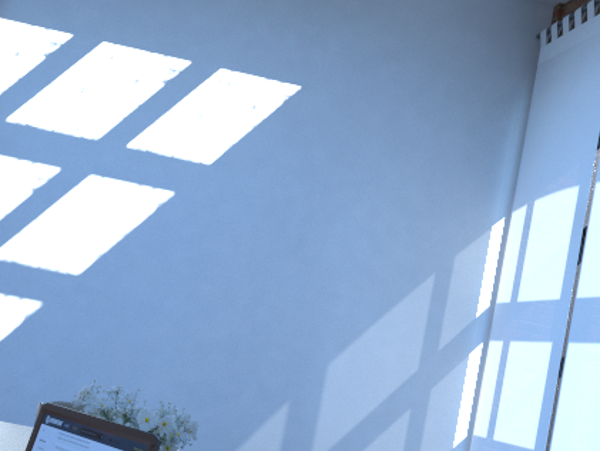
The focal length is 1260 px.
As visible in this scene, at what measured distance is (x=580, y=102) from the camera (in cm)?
762

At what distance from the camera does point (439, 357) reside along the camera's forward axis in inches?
328

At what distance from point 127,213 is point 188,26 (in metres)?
1.28

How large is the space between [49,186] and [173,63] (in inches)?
44.2

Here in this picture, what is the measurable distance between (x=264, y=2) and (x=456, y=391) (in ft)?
9.34

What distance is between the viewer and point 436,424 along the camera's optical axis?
326 inches

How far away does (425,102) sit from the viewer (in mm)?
8443

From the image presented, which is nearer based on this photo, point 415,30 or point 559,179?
point 559,179

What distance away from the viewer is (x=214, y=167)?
8137 mm

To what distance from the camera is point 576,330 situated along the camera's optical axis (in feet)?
22.8

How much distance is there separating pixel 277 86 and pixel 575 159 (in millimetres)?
1988

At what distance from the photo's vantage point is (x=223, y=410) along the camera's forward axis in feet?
26.3

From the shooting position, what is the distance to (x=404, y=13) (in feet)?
27.8

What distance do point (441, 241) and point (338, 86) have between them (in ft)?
4.03

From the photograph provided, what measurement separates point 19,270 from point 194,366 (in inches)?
49.5

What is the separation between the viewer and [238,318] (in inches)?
318

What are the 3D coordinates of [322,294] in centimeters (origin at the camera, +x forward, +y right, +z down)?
(821, 15, 45)

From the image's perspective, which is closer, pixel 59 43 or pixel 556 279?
pixel 556 279

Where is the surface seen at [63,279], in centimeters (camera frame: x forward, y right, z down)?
(789, -149, 34)

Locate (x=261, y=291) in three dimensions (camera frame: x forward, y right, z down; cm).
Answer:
(813, -25, 43)

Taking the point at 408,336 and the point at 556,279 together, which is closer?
the point at 556,279
